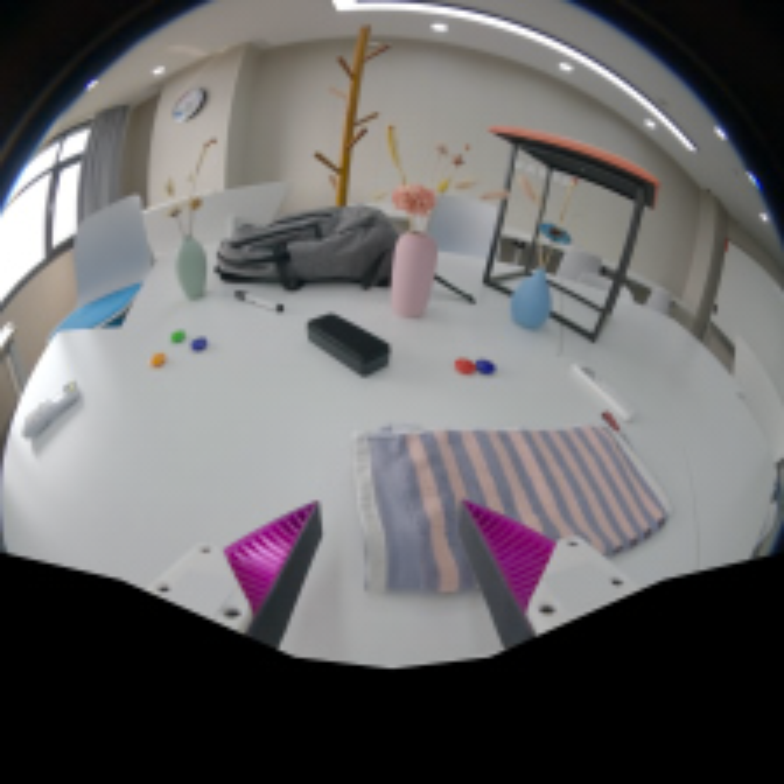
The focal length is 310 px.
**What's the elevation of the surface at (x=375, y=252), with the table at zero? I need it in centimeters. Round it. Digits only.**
8

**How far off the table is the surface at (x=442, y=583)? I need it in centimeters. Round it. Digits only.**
2

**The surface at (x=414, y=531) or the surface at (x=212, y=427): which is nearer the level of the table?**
surface at (x=212, y=427)

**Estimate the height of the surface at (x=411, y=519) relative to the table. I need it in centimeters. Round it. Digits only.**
2

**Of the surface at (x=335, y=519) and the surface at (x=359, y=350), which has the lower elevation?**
surface at (x=335, y=519)

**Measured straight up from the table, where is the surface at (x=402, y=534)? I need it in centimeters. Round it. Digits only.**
2

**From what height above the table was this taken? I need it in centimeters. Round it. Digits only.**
24

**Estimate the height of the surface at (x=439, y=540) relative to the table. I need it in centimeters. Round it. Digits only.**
2

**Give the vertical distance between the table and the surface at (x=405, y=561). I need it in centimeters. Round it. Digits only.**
2

